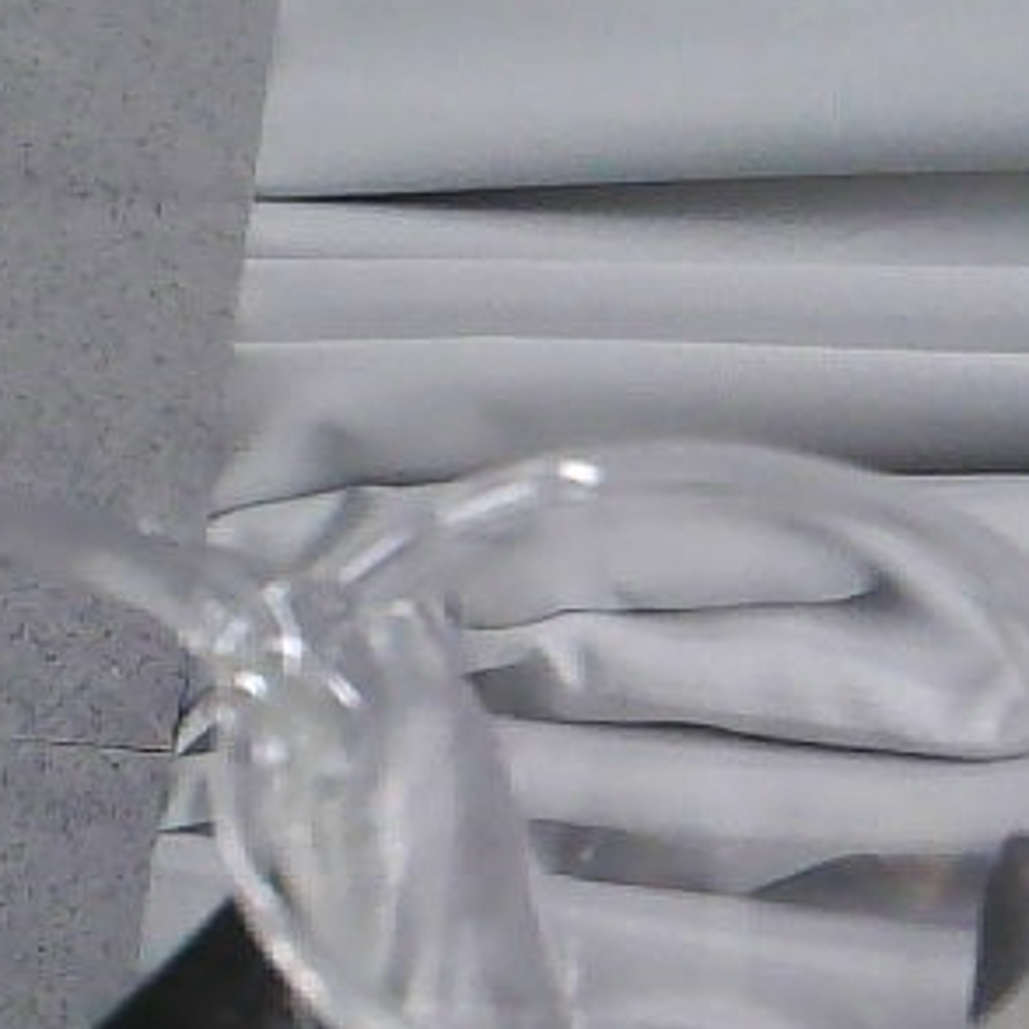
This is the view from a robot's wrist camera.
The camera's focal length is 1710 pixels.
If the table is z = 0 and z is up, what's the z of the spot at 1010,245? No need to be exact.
276 millimetres
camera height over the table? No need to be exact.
282 millimetres
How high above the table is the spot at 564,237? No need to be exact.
115 millimetres
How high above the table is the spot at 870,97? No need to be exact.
225 millimetres
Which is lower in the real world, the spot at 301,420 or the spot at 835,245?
the spot at 301,420
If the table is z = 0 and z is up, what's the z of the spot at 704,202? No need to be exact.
165 millimetres
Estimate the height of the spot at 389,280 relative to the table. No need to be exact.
57 millimetres
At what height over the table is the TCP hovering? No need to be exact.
263 millimetres
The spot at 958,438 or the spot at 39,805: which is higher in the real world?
the spot at 958,438
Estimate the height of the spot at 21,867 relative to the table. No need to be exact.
0 millimetres
